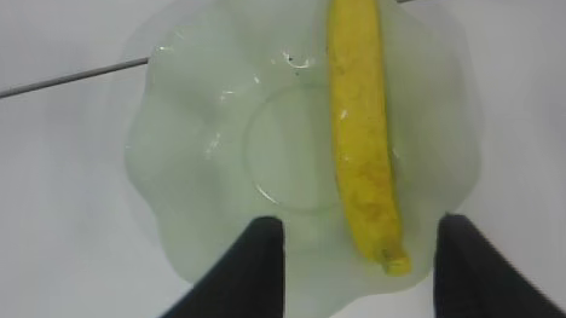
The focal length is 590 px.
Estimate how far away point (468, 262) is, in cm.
9.6
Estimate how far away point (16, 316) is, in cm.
39.0
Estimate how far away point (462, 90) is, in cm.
43.2
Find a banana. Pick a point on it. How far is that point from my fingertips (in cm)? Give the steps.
Where the fingertips would meet: pixel (360, 258), depth ≈ 12.0 cm
Banana: pixel (354, 44), depth ≈ 38.5 cm
Ahead = object depth − fingertip depth = 38.5 − 12.0 = 26.5 cm
Right of the fingertips ≈ 0.2 cm
Down from the fingertips ≈ -6.9 cm
Total distance = √(ahead² + right² + down²) = √(26.5² + 0.2² + (-6.9)²) = 27.4 cm
